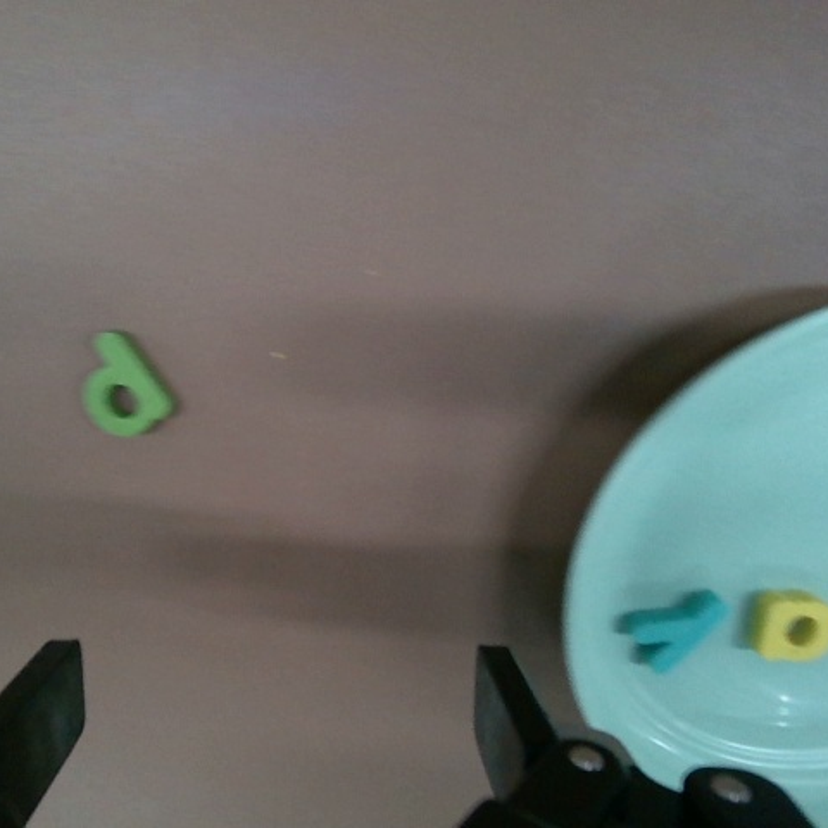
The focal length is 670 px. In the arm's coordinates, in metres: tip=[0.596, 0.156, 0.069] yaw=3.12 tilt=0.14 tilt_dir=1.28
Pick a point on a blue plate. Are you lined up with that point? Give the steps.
Blue plate: at (740, 495)
Going straight down, the gripper lands at: (303, 534)
Gap right in the picture: about 0.147 m
Gap up in the picture: about 0.015 m
Picture right, in the arm's axes = (cos(yaw), sin(yaw)) = (cos(3.12), sin(3.12)) = (-1.000, 0.022)
Picture up, in the arm's axes = (-sin(yaw), cos(yaw)) = (-0.022, -1.000)
Move = gap right * picture right + gap up * picture up = 0.147 * (-1.000, 0.022) + 0.015 * (-0.022, -1.000) = (-0.147, -0.012) m
Goal = tip + move = (0.596, 0.156) + (-0.147, -0.012) = (0.449, 0.144) m
Distance to move = sqrt((-0.147)^2 + (-0.012)^2) = 0.147 m
Lined up (within 0.02 m)? 0.147 >= 0.02, so no
